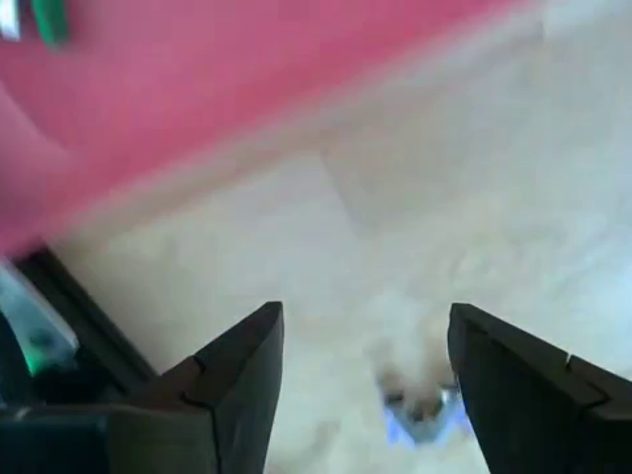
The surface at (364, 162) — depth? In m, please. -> Depth: 0.172 m.
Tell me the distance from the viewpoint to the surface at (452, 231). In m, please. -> 0.190 m from the camera.
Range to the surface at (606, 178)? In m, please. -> Close to 0.180 m.
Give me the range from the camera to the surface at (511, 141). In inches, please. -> About 6.7 in from the camera.
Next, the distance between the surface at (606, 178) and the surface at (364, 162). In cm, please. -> They're about 10.6 cm apart.
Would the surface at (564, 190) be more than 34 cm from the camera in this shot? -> no
